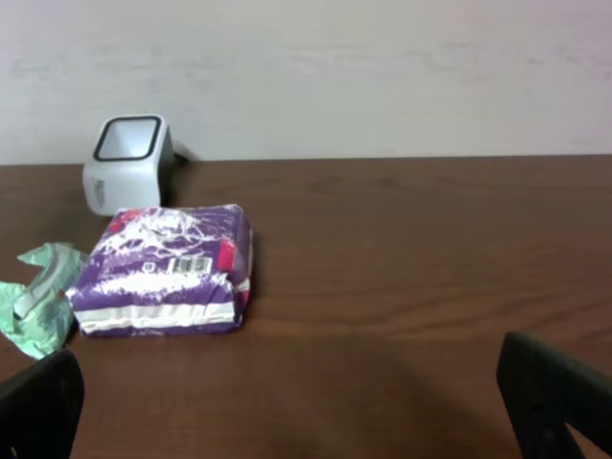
Is the white barcode scanner located at the right of the gripper, in this picture?
Answer:
no
Are my finger tips less than 40 cm off from the purple packet?
Answer:
yes
